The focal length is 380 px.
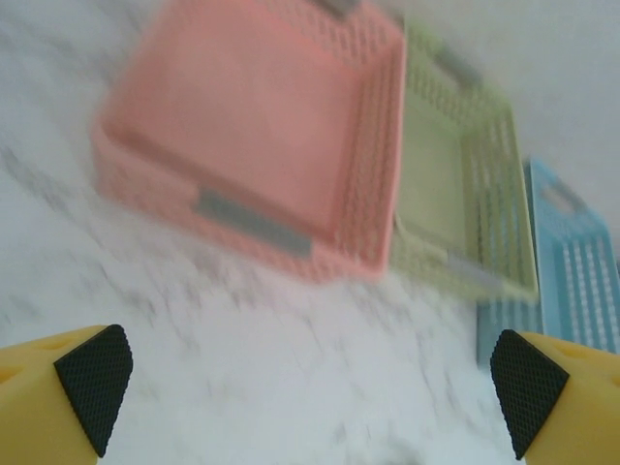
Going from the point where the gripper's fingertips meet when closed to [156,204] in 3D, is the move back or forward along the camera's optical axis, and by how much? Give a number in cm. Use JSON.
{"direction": "forward", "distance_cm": 15.6}

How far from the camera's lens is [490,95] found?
51.1cm

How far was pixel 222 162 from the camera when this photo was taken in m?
0.325

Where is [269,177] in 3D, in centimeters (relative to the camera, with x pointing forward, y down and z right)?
(34.8, -5.0, -3.5)

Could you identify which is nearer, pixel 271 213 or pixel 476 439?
pixel 271 213

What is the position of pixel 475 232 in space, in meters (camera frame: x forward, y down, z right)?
(0.481, 0.002, 0.213)

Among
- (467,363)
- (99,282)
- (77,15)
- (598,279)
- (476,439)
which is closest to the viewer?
(99,282)

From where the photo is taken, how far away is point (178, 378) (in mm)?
255

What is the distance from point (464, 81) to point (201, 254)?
0.418 metres

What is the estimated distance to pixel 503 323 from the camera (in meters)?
0.421

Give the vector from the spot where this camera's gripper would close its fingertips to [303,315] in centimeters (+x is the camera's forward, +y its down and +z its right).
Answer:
(23.0, 4.2, -0.5)

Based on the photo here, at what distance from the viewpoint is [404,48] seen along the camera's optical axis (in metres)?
0.396

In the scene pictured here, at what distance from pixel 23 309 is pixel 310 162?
26.0 cm

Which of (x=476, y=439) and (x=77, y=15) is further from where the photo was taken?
(x=476, y=439)

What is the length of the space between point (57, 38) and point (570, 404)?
0.368 m

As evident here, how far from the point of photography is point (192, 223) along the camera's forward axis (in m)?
0.266

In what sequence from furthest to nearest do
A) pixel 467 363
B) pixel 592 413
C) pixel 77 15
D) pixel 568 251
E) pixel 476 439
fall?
pixel 568 251
pixel 467 363
pixel 476 439
pixel 77 15
pixel 592 413

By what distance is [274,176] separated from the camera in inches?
13.81

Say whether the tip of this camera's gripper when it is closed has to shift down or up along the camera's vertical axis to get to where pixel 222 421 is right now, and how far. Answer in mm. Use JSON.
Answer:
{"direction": "down", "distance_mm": 102}

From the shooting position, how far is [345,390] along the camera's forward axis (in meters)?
0.324

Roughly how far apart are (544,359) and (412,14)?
485mm

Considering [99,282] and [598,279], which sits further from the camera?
[598,279]

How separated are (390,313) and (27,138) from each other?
0.335m

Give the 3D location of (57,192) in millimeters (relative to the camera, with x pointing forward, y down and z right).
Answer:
(250, -26, -168)

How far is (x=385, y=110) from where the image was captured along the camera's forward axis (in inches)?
14.74

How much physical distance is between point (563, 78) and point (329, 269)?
435mm

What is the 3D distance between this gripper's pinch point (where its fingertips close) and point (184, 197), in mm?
146
